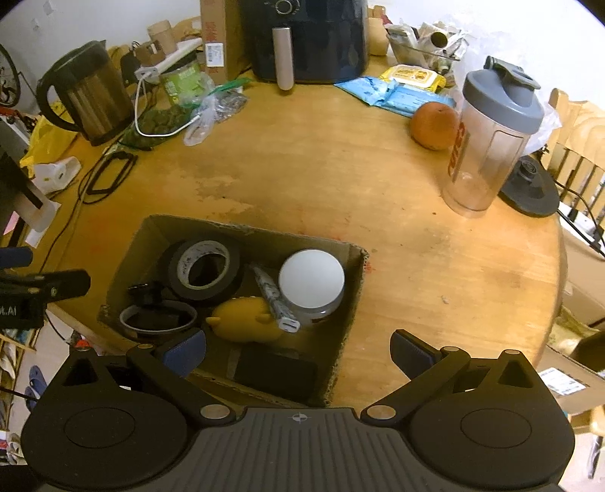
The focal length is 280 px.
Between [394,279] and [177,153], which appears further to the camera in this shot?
[177,153]

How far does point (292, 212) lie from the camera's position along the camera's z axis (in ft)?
1.157

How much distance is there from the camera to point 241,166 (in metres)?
0.408

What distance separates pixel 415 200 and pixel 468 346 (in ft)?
0.637

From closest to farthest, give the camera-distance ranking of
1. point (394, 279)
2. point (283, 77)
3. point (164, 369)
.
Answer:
point (164, 369)
point (394, 279)
point (283, 77)

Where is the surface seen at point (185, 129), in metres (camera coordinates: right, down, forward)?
(-0.226, -0.264, 0.484)

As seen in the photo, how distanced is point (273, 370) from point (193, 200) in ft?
0.886

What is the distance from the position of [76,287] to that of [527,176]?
544 millimetres

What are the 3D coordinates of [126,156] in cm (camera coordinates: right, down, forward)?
(-35.5, -21.8, 47.2)

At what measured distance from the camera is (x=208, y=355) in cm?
26.6

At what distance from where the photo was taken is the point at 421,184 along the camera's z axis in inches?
13.99

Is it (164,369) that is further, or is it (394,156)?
(394,156)

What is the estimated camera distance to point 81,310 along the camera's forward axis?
12.45 inches

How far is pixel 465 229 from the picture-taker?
1.028ft

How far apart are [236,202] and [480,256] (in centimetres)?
32.3

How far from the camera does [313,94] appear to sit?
50.1cm

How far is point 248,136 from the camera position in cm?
44.6
